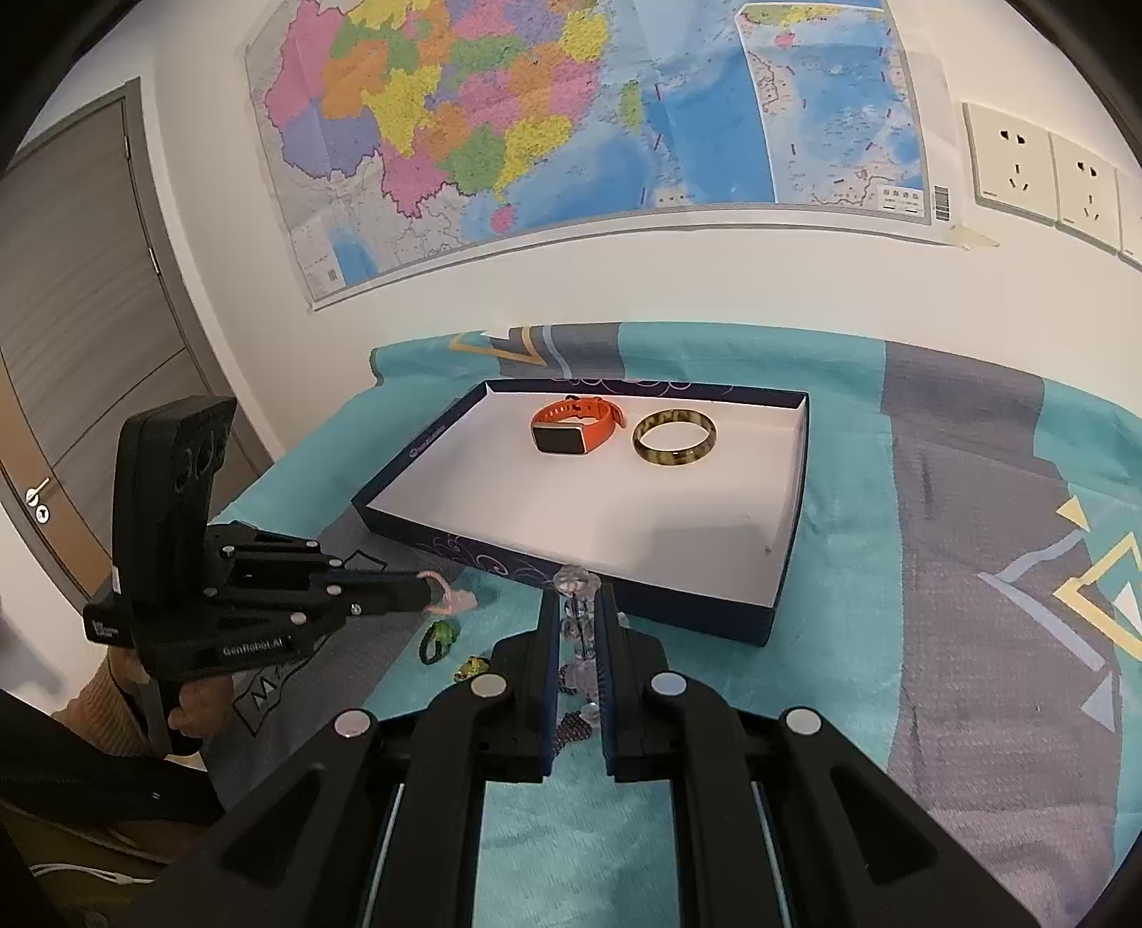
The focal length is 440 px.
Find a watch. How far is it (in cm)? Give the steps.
Position in the image: (557, 436)
Edge pixels: (531, 423), (620, 426)
Size in the image = √((620 − 531)² + (426 − 423)²) = 89 px
Actual size ≈ 7.0 cm
Depth = focal length × actual size ÷ size in the image = 440 × 7.0 ÷ 89 = 34.6 cm
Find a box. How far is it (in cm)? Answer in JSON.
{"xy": [691, 546], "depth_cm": 23.9}
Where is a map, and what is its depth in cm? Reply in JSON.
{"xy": [422, 130], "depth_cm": 35.0}
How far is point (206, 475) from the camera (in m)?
0.152
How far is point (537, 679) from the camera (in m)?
0.081
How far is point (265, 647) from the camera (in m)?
0.131
